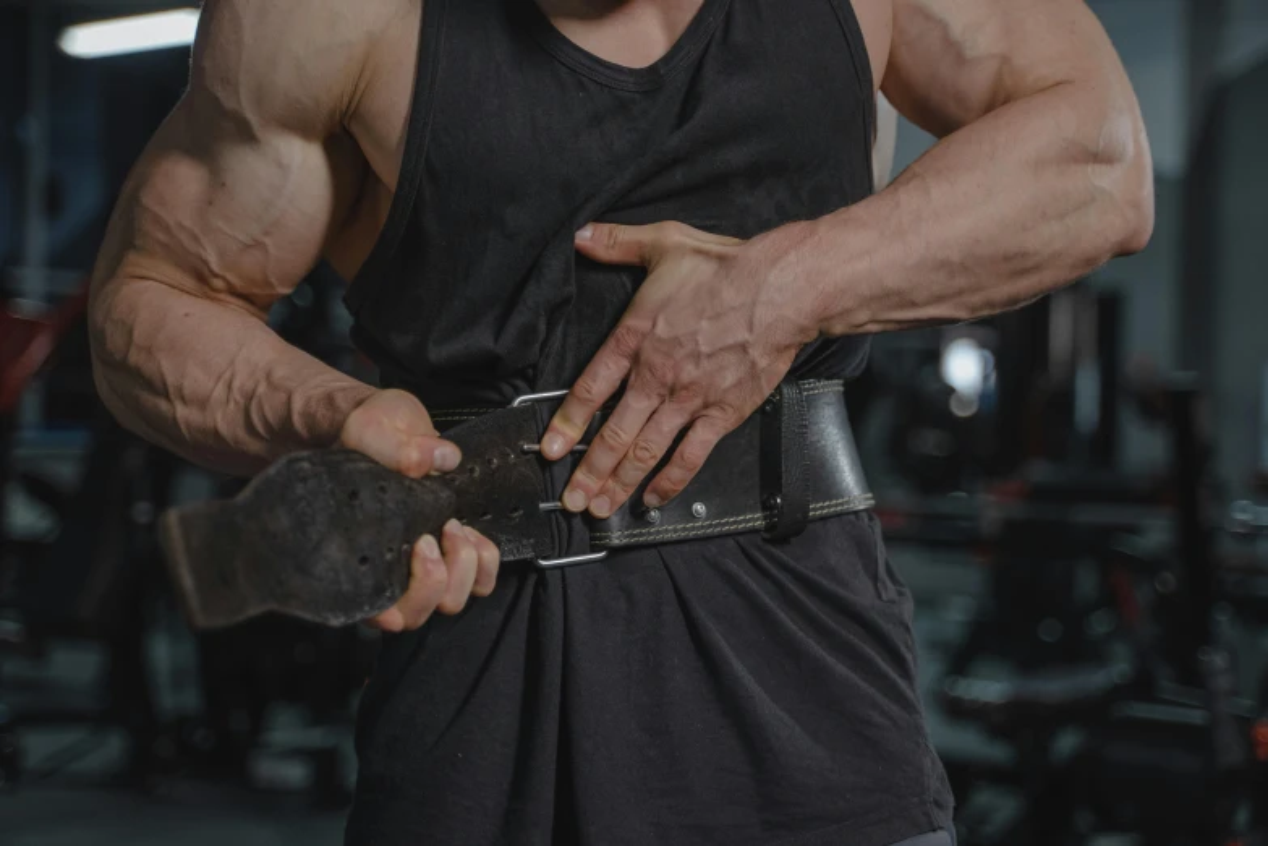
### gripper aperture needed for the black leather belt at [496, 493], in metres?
0.10 metres

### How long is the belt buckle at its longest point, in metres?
0.12 metres

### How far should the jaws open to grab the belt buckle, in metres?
0.05 metres

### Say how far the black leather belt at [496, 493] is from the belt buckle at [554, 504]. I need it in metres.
0.05 metres

